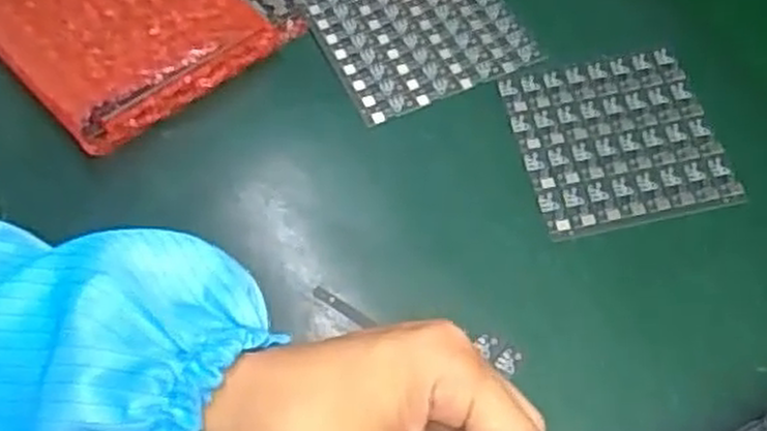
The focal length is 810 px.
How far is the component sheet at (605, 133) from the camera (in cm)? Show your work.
Edges: (522, 163), (709, 123)
Real span ≈ 9.4 cm
Apparent span = √((709 − 522)² + (163 − 123)²) = 191 px
Depth = focal length × real span ÷ apparent span = 810 × 9.4 ÷ 191 = 39.9 cm
